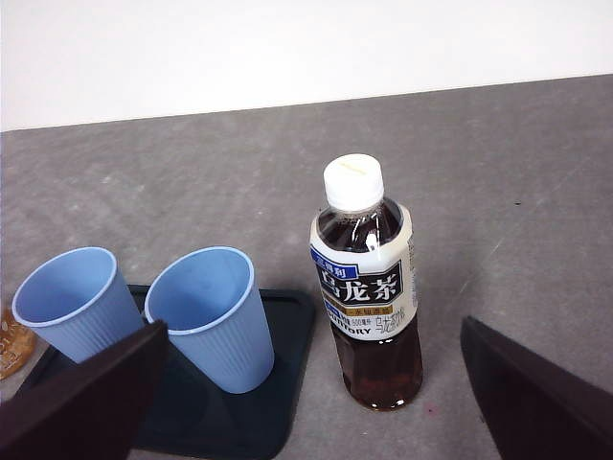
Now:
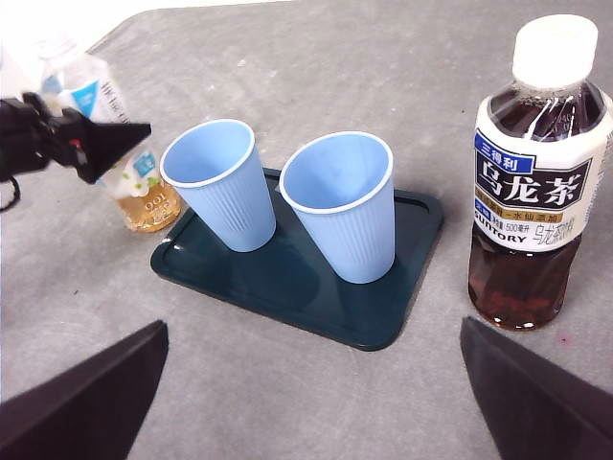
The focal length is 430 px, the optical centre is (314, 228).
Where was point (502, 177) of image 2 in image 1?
[337, 283]
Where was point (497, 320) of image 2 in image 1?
[374, 405]
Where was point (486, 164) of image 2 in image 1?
[324, 273]
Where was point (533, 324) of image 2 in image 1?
[403, 400]
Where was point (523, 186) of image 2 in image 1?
[355, 288]
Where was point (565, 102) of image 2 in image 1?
[370, 219]
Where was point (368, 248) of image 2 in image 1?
[244, 357]
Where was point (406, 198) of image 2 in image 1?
[279, 297]
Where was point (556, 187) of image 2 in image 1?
[379, 286]
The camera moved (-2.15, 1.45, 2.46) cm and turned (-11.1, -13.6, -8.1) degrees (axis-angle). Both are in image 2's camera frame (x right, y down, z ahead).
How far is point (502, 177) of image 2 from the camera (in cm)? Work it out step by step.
In image 1: (337, 283)
Lens distortion: small
Without the rotation = (337, 283) rotated by (11.1, 13.6, 8.1) degrees = (440, 210)
Disparity in x = 440 - 502 = -62 px
Pixels from centre = 440 - 314 = 126 px
Depth = (focal length * move right - pixels from centre * move ahead) / disparity = (430 * (-2.15) - 126 * 2.46) / (-62) = (-924.5 - 309.96) / (-62) = -1234.46 / (-62) = 19.9 cm
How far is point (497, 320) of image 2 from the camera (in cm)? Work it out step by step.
In image 1: (374, 405)
Lens distortion: small
Without the rotation = (374, 405) rotated by (11.1, 13.6, 8.1) degrees = (456, 334)
Disparity in x = 456 - 497 = -41 px
Pixels from centre = 456 - 314 = 142 px
Depth = (focal length * move right - pixels from centre * move ahead) / disparity = (430 * (-2.15) - 142 * 2.46) / (-41) = (-924.5 - 349.32) / (-41) = -1273.82 / (-41) = 31.1 cm
